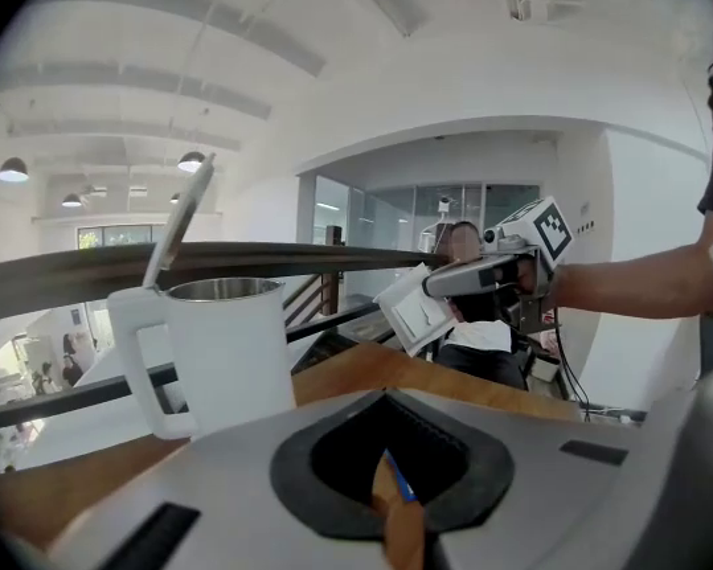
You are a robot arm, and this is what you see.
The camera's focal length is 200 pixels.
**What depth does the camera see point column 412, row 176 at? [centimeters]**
342.5

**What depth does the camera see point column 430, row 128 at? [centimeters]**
145.9

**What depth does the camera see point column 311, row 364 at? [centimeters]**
231.1

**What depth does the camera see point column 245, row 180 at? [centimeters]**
414.4

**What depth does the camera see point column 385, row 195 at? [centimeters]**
410.5

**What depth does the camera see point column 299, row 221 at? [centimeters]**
324.7

